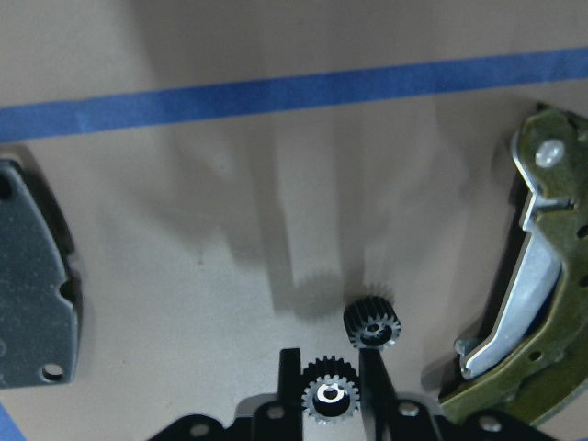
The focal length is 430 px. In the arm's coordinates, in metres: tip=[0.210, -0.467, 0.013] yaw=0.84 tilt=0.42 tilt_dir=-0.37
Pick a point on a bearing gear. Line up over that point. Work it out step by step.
Bearing gear: at (328, 397)
Spot straight below the gripper: (329, 374)
Gap right in the image ≈ -0.002 m
Gap up in the image ≈ -0.004 m
Image right, in the arm's axes = (cos(yaw), sin(yaw)) = (cos(0.84), sin(0.84)) = (0.667, 0.745)
Image up, in the arm's axes = (-sin(yaw), cos(yaw)) = (-0.745, 0.667)
Move = gap right · image right + gap up · image up = -0.002 · (0.667, 0.745) + (-0.004) · (-0.745, 0.667) = (0.002, -0.004) m
New position = tip + move = (0.210, -0.467) + (0.002, -0.004) = (0.212, -0.471) m
Distance to move = √(0.002² + (-0.004)²) = 0.004 m
Lined up to begin with (within 0.02 m)? 0.004 < 0.02, so yes
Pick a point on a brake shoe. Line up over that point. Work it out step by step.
Brake shoe: at (542, 276)
Spot straight below the gripper: (329, 374)
Gap right in the image ≈ 0.086 m
Gap up in the image ≈ 0.027 m
Image right, in the arm's axes = (cos(yaw), sin(yaw)) = (cos(0.84), sin(0.84)) = (0.667, 0.745)
Image up, in the arm's axes = (-sin(yaw), cos(yaw)) = (-0.745, 0.667)
Move = gap right · image right + gap up · image up = 0.086 · (0.667, 0.745) + 0.027 · (-0.745, 0.667) = (0.037, 0.082) m
New position = tip + move = (0.210, -0.467) + (0.037, 0.082) = (0.247, -0.385) m
Distance to move = √(0.037² + 0.082²) = 0.090 m
Lined up to begin with (within 0.02 m)? 0.090 ≥ 0.02, so no
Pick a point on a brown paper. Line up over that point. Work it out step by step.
Brown paper: at (230, 183)
Spot straight below the gripper: (329, 374)
Gap right in the image ≈ -0.030 m
Gap up in the image ≈ 0.072 m
Image right, in the arm's axes = (cos(yaw), sin(yaw)) = (cos(0.84), sin(0.84)) = (0.667, 0.745)
Image up, in the arm's axes = (-sin(yaw), cos(yaw)) = (-0.745, 0.667)
Move = gap right · image right + gap up · image up = -0.030 · (0.667, 0.745) + 0.072 · (-0.745, 0.667) = (-0.074, 0.026) m
New position = tip + move = (0.210, -0.467) + (-0.074, 0.026) = (0.136, -0.441) m
Distance to move = √((-0.074)² + 0.026²) = 0.078 m
Lined up to begin with (within 0.02 m)? 0.078 ≥ 0.02, so no
